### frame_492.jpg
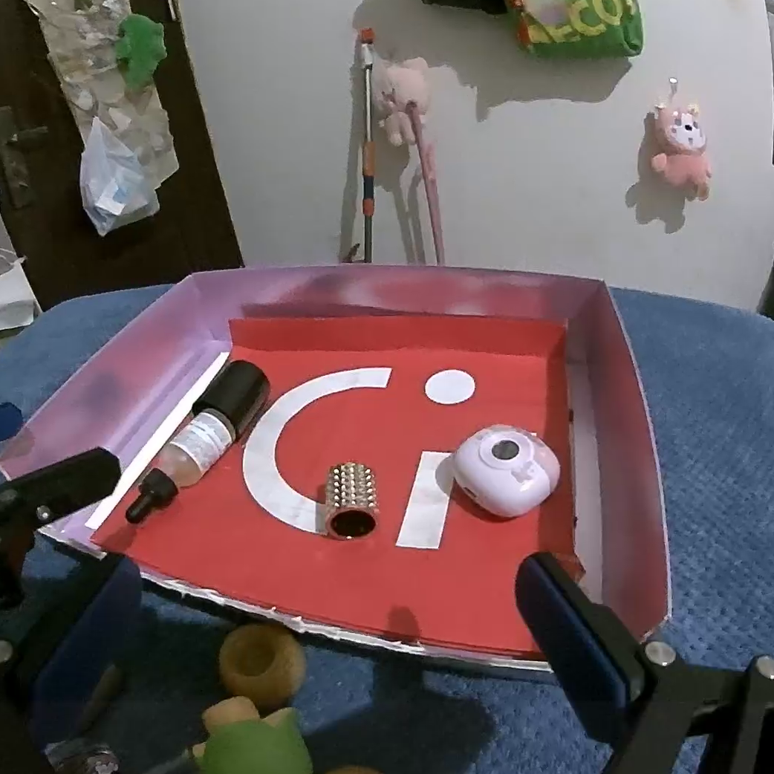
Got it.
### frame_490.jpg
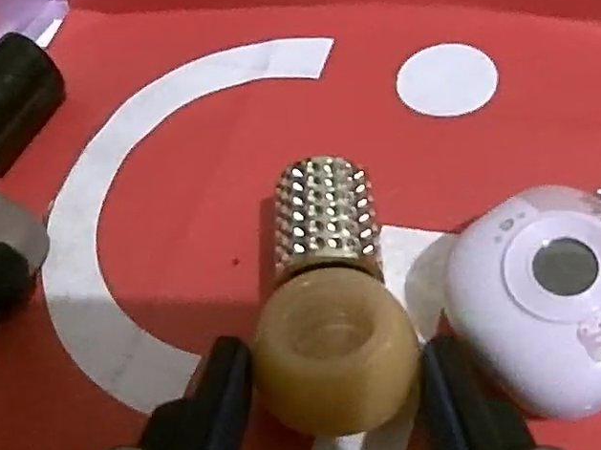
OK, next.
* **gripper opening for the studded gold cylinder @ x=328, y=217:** 24 mm.
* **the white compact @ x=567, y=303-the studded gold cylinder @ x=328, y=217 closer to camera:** The white compact.
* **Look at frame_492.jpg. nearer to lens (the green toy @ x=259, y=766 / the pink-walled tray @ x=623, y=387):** The green toy.
